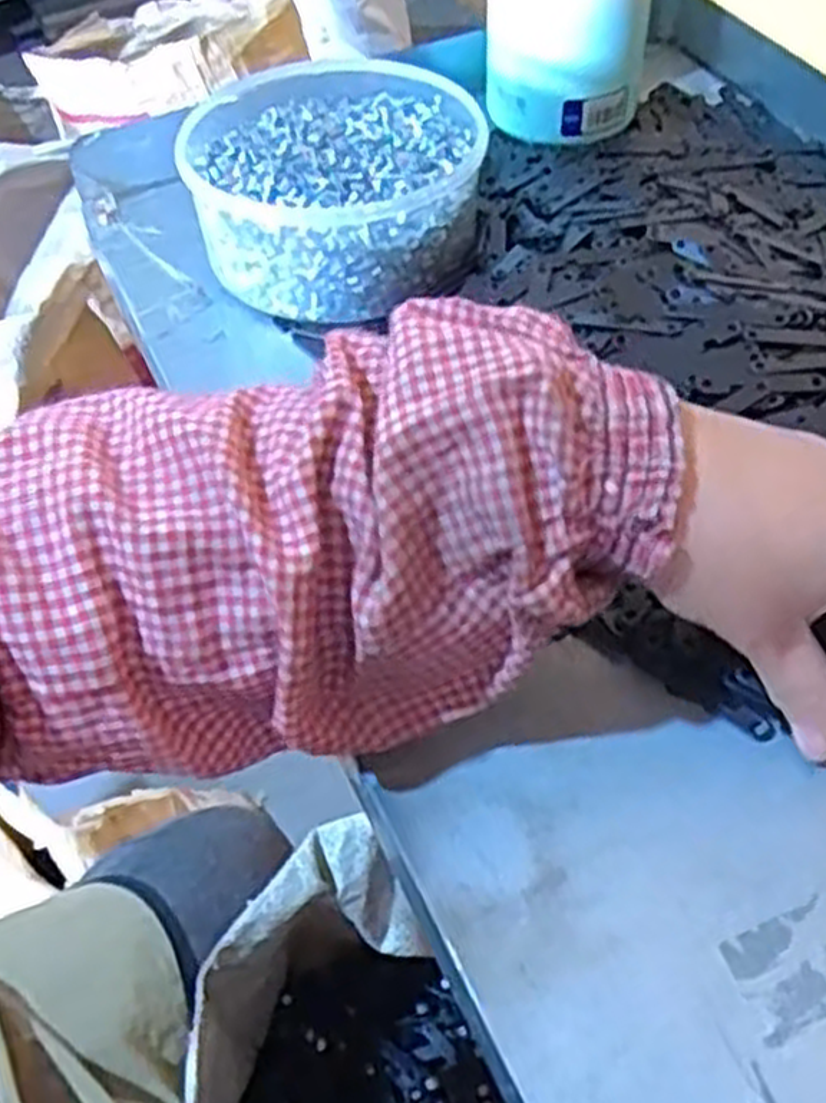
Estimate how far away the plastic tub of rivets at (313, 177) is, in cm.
55.9
